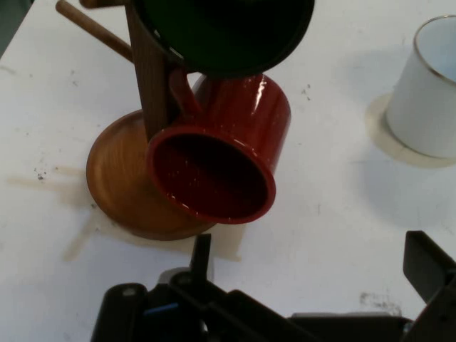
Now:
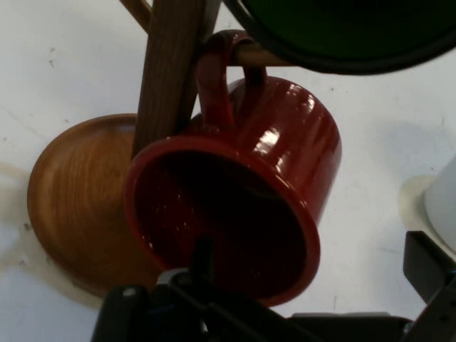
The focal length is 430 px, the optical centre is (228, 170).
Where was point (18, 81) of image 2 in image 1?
[55, 104]
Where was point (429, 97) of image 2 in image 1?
[389, 21]
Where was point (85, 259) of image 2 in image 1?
[137, 218]
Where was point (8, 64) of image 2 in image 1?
[44, 93]
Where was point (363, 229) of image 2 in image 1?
[337, 151]
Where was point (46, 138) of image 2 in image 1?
[88, 142]
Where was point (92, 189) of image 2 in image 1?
[129, 171]
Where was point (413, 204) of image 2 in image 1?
[378, 120]
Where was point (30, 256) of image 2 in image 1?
[101, 224]
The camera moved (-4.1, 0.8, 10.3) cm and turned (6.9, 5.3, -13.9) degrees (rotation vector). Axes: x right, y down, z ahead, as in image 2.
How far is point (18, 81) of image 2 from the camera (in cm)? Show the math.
Match in image 1: (55, 104)
Lens distortion: small
Corrected for the turn = (55, 104) rotated by (-6.9, -5.3, 13.9) degrees = (26, 109)
Disparity in y = 109 - 81 = 28 px
Pixels from centre = 109 - 170 = -61 px
Depth = (focal length * move down - pixels from centre * move ahead) / disparity = (430 * 0.8 - (-61) * 10.3) / 28 = (344 - (-628.3)) / 28 = 972.3 / 28 = 34.7 cm
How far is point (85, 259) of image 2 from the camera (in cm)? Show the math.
Match in image 1: (137, 218)
Lens distortion: small
Corrected for the turn = (137, 218) rotated by (-6.9, -5.3, 13.9) degrees = (77, 243)
Disparity in y = 243 - 259 = -16 px
Pixels from centre = 243 - 170 = 73 px
Depth = (focal length * move down - pixels from centre * move ahead) / disparity = (430 * 0.8 - 73 * 10.3) / (-16) = (344 - 751.9) / (-16) = -407.9 / (-16) = 25.5 cm
